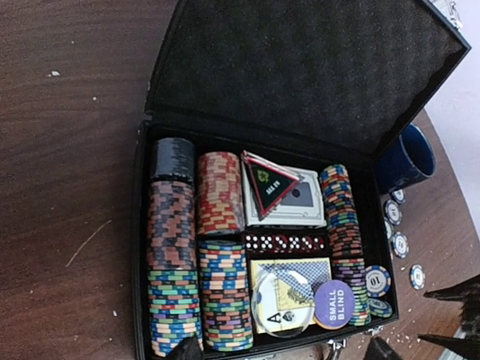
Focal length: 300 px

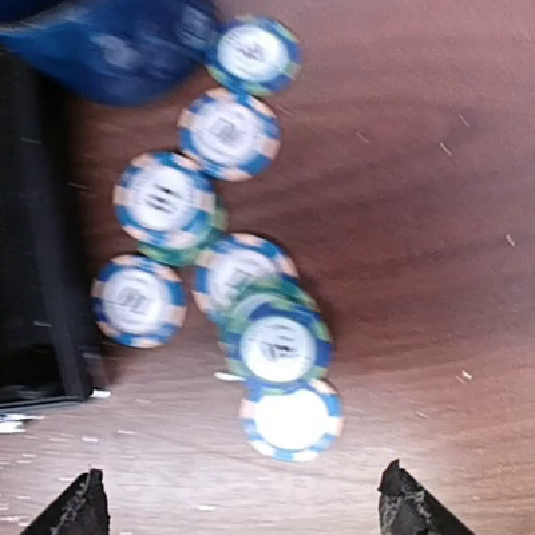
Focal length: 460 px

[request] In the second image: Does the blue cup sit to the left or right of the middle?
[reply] left
